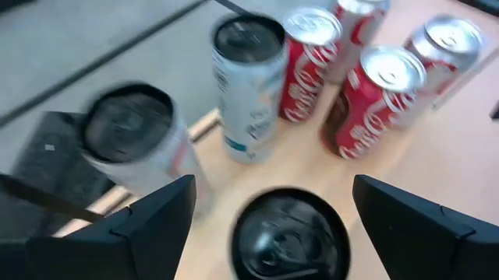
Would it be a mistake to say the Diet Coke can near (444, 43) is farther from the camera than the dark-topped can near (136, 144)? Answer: no
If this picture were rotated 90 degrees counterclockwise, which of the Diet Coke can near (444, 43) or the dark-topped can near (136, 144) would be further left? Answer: the Diet Coke can
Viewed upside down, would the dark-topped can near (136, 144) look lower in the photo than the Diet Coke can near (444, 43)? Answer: no
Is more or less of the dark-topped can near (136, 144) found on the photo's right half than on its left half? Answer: less
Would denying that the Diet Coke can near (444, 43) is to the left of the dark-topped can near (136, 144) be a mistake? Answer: no
